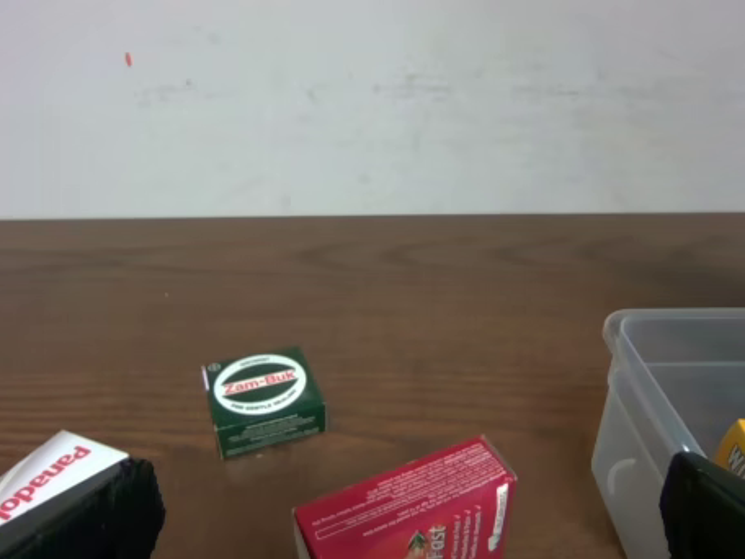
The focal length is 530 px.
Suppose a sheet of paper hides the photo's left half. Would most of the container located at (713, 366) be hidden?
(1) yes
(2) no
(2)
Suppose a toy car drives from the container located at (713, 366) straight to the photo's left side. Does it have to cross the middle of the photo?
(1) yes
(2) no
(1)
